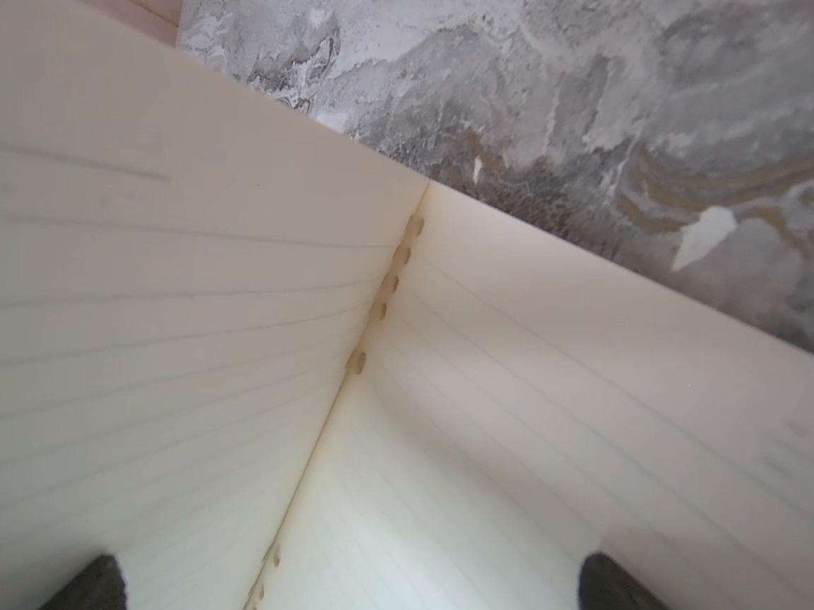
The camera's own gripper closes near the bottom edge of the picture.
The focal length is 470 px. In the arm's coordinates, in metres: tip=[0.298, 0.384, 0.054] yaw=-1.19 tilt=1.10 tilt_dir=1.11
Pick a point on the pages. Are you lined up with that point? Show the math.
Pages: pixel (439, 483)
Where the gripper would land if lowered straight down: (478, 561)
Error right in the image ~ -0.010 m
Error up in the image ~ 0.017 m
Image right, in the arm's axes = (cos(yaw), sin(yaw)) = (cos(-1.19), sin(-1.19)) = (0.372, -0.928)
Image up, in the arm's axes = (-sin(yaw), cos(yaw)) = (0.928, 0.372)
Move = error right * image right + error up * image up = -0.010 * (0.372, -0.928) + 0.017 * (0.928, 0.372) = (0.012, 0.016) m
Target = tip + move = (0.298, 0.384) + (0.012, 0.016) = (0.310, 0.400) m
Distance to move = sqrt(0.012**2 + 0.016**2) = 0.02000 m
Lined up (within 0.02 m)? 0.02000 >= 0.02, so no
